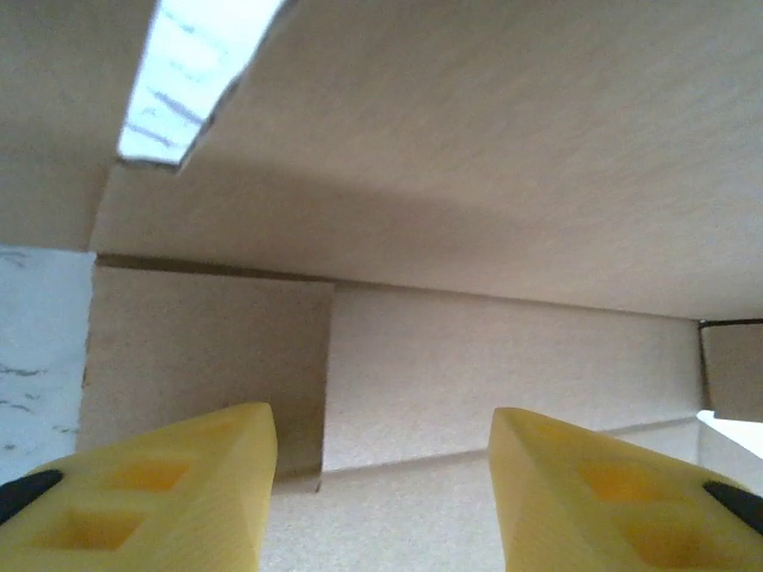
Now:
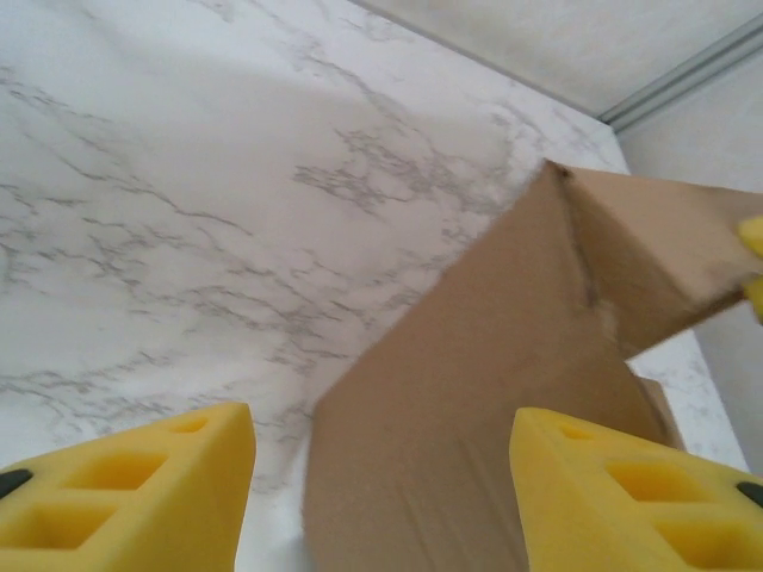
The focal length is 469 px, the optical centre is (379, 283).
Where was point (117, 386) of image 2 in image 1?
out of view
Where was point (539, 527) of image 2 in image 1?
on the gripper
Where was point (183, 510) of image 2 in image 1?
on the gripper
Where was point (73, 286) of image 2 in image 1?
out of view
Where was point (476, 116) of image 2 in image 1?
out of view
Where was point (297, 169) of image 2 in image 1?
out of view
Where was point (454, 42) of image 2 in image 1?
out of view
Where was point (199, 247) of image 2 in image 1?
out of view
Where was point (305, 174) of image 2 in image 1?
out of view
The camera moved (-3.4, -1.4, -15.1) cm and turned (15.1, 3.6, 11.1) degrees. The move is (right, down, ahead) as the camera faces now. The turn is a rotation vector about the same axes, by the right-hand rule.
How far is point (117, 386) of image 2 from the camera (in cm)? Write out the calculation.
In image 1: out of view, so can't triangulate
Depth by eye ≈ 17.7 cm
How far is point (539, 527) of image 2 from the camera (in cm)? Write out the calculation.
In image 1: it moves with the camera, so can't triangulate
Depth by eye ≈ 8.0 cm
